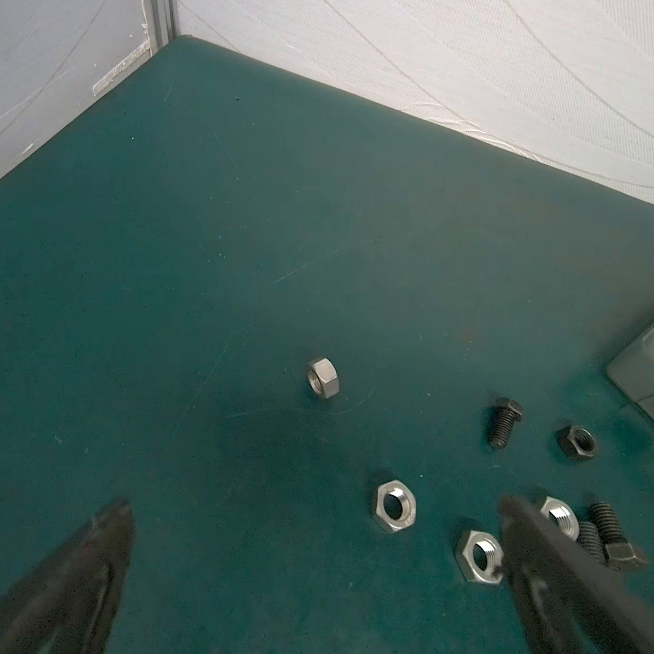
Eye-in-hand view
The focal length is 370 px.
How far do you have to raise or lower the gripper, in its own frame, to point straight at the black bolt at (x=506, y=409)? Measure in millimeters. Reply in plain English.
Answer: In the gripper's own frame, the vertical correction needed to align with the black bolt at (x=506, y=409) is 86 millimeters down.
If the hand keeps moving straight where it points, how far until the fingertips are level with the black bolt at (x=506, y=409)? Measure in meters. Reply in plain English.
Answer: The along-axis distance from the fingertips to the black bolt at (x=506, y=409) works out to 0.142 meters.
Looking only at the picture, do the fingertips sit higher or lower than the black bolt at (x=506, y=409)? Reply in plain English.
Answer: In the picture, the fingertips appear lower than the black bolt at (x=506, y=409).
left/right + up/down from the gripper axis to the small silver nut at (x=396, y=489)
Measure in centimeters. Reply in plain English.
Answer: To center the small silver nut at (x=396, y=489) on the tool axis, the gripper moves 5.0 centimeters right and 10.0 centimeters down.
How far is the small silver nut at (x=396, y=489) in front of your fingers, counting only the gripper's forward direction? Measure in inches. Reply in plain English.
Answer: The approach depth from the fingertips to the small silver nut at (x=396, y=489) is about 3.6 inches.
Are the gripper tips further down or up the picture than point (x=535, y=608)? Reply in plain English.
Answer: In the picture, the gripper tips appear further up.
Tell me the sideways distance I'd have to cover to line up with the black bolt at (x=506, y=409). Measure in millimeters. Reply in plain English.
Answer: Seen from the wrist camera, the black bolt at (x=506, y=409) is offset from the fingertips by 137 millimeters right.
